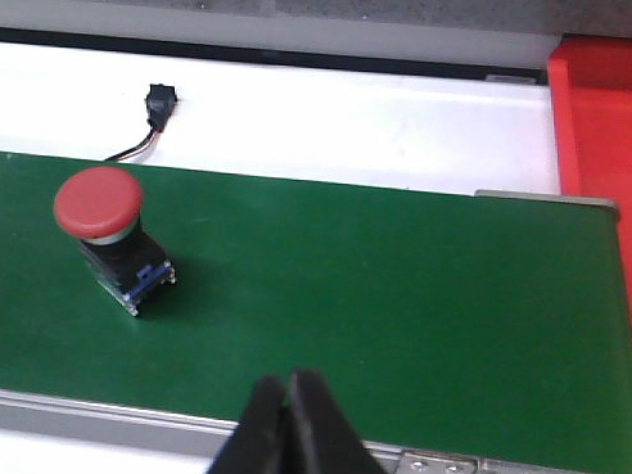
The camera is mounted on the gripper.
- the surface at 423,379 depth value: 0.305m
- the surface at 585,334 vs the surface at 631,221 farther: The surface at 631,221
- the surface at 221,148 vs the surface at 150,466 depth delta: 0.130m
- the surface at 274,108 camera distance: 0.503m
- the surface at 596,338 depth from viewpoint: 0.318m
